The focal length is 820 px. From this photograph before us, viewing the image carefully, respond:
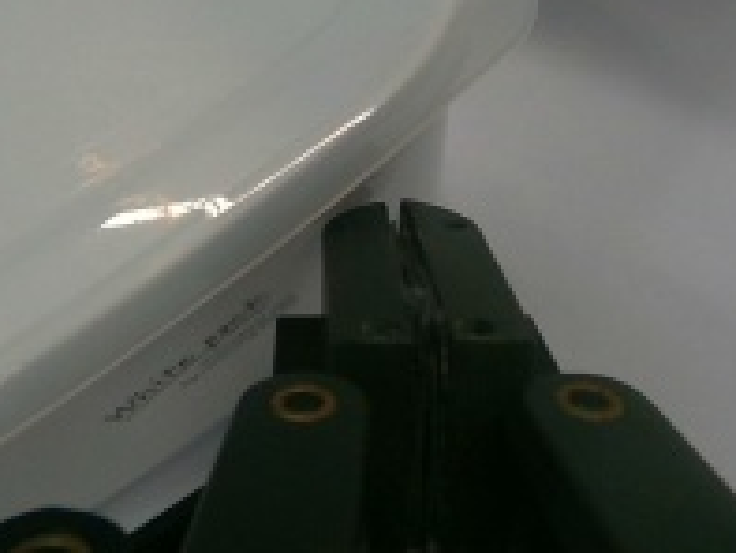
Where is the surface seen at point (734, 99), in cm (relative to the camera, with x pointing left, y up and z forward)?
(-7.1, 3.5, 16.0)

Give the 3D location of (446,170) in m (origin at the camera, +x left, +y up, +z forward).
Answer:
(-0.015, 0.021, 0.158)

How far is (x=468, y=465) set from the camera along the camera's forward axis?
77 mm

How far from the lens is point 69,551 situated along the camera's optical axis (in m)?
0.057

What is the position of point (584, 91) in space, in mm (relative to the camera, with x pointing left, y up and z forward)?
(-43, 37, 163)

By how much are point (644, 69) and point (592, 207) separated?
0.033 meters

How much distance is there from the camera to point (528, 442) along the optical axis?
7.0 cm

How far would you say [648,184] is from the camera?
0.506 feet

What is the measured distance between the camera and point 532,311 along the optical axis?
0.145m

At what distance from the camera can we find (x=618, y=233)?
151 millimetres

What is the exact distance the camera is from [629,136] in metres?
0.158

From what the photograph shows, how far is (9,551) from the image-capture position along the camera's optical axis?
5.7 cm

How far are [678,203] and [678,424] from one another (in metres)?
0.040

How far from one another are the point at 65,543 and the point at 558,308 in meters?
0.105

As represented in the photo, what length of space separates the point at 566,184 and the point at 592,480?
3.94 inches

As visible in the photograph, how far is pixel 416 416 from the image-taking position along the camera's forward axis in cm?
7.7
